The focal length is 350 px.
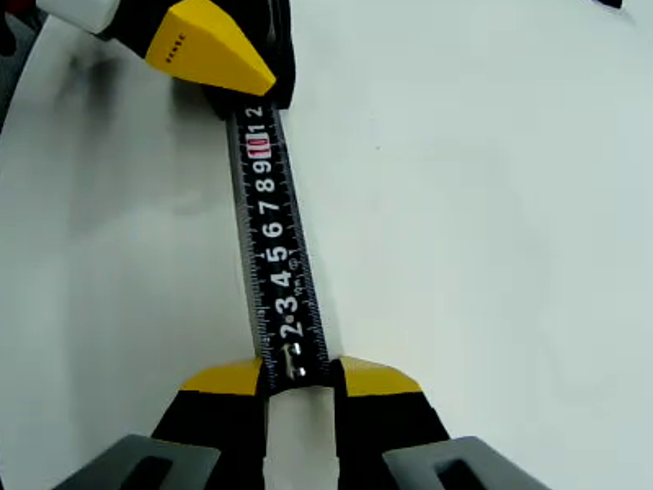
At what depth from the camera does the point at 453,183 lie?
0.505 feet

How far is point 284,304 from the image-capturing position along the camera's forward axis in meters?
0.12

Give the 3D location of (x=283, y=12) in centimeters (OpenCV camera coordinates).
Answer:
(-1.5, -9.2, 11.5)

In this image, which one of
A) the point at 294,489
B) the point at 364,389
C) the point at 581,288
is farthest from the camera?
the point at 581,288

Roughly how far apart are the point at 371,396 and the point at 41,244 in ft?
0.56

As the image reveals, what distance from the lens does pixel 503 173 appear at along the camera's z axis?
15.7 cm

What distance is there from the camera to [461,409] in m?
0.13

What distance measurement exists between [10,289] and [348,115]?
206 mm

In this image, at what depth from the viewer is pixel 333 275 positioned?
0.14 meters

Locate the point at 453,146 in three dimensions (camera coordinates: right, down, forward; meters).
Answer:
(0.064, -0.047, 0.159)

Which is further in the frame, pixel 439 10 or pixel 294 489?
pixel 439 10

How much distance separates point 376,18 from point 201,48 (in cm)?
13.3

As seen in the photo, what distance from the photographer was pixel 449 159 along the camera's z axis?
0.16 m

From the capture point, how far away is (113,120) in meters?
0.16

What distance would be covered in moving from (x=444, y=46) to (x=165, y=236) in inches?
7.48

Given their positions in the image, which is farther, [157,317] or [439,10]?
[439,10]

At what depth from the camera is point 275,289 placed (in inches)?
4.85

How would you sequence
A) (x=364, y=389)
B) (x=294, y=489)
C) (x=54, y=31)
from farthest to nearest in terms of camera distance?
(x=54, y=31)
(x=294, y=489)
(x=364, y=389)

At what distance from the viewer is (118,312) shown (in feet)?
0.43

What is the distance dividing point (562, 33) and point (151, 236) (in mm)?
326

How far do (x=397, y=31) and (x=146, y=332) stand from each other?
0.21m

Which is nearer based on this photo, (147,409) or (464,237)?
(147,409)

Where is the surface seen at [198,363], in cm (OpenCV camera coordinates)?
(-5.0, 5.0, 12.9)
